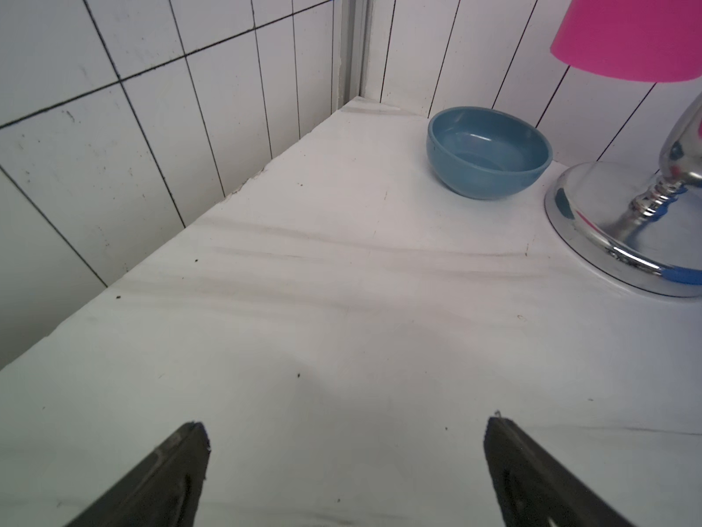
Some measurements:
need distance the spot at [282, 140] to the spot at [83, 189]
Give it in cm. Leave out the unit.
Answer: 25.7
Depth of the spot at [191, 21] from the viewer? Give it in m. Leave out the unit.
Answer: 0.269
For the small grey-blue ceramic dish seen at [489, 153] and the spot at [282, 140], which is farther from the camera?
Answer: spot at [282, 140]
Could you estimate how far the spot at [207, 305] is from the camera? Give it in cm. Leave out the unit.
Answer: 20.1
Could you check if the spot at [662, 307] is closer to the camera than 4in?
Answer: no
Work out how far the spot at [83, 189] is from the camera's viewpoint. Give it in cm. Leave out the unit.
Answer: 23.8
